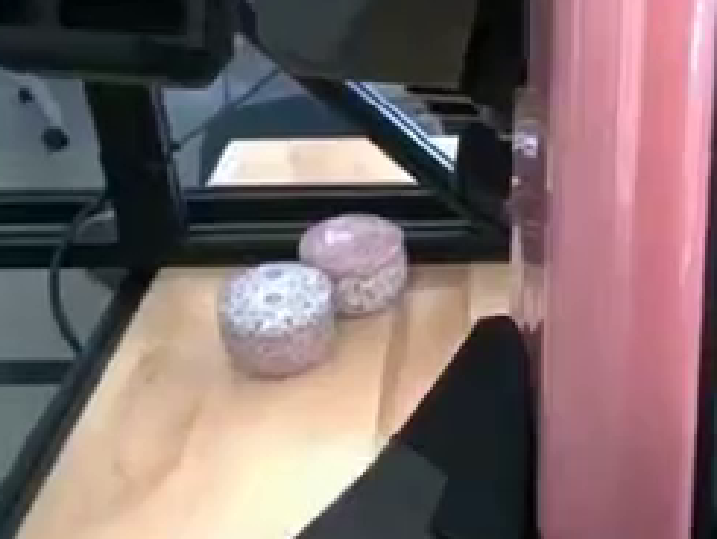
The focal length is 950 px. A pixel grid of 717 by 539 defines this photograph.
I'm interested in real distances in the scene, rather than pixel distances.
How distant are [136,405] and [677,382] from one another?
0.49m

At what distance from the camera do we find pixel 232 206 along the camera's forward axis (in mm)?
670

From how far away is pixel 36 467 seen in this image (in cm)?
49.7

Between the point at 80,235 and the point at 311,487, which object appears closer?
the point at 311,487

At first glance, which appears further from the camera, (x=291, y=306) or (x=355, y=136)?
(x=355, y=136)

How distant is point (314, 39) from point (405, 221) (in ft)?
1.62

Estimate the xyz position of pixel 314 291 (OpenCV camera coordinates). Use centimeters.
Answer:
(-2.2, 1.1, 53.3)

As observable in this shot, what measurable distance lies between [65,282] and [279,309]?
0.631ft

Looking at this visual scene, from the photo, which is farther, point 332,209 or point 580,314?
point 332,209

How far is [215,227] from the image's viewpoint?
0.65 m

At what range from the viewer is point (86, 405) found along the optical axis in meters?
0.54

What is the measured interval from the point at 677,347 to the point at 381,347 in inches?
19.19

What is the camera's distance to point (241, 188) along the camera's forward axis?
693 millimetres

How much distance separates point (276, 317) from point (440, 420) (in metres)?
0.44

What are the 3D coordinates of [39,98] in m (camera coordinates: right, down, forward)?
(-0.948, -0.521, 3.000)

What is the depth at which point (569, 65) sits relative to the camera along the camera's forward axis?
0.06 meters

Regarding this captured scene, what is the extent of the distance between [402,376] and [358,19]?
0.40 metres

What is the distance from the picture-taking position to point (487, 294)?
579 mm

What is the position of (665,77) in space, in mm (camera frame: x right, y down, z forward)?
(20, -12, 58)

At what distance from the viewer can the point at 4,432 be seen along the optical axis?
1771 mm

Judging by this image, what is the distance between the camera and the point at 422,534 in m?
0.06

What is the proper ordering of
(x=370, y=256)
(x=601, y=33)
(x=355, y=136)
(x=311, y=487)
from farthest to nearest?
(x=355, y=136) > (x=370, y=256) > (x=311, y=487) > (x=601, y=33)

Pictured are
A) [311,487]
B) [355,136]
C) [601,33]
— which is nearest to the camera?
[601,33]
